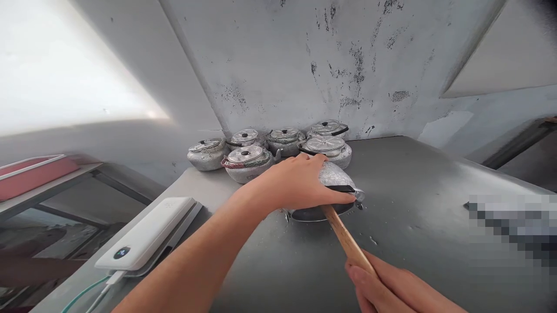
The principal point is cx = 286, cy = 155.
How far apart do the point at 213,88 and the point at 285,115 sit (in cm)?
27.5

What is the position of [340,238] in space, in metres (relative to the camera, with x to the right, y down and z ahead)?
(0.071, 0.143, 0.179)

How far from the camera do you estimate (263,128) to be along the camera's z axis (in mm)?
581

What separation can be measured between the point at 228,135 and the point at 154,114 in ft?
0.905

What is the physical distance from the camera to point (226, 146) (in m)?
0.508

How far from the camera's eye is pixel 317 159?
21.7 centimetres

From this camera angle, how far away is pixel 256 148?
0.410m

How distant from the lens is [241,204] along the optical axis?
139mm

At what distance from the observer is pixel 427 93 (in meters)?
0.481

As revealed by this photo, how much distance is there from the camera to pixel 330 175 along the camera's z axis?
8.30 inches

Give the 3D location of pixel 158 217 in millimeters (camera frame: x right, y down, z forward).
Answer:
(-246, 158, 265)

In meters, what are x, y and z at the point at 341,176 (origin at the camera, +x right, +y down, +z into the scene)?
(0.087, 0.044, 0.219)

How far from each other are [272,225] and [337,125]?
17.10 inches

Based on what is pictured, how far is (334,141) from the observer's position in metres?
0.375

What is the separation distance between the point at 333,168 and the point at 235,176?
0.878 ft

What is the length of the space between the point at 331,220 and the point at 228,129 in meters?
0.566

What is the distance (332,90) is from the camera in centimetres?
47.8

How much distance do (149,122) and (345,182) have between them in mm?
749
